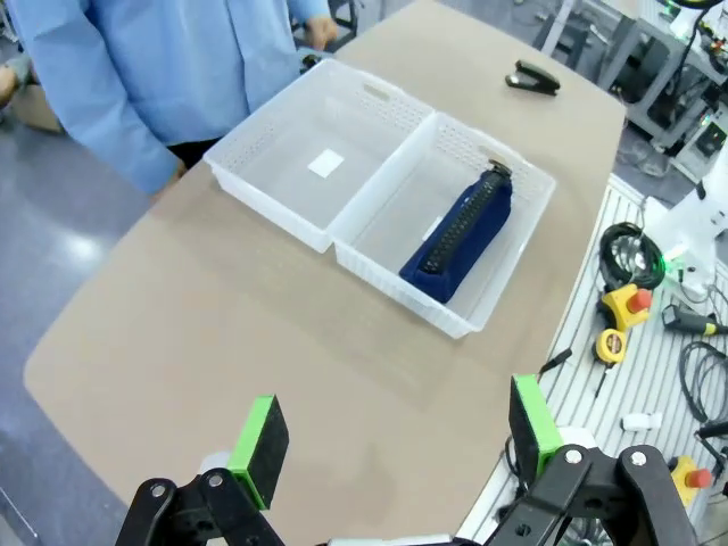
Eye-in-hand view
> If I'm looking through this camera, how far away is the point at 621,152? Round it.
197cm
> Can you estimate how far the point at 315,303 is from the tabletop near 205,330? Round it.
15cm
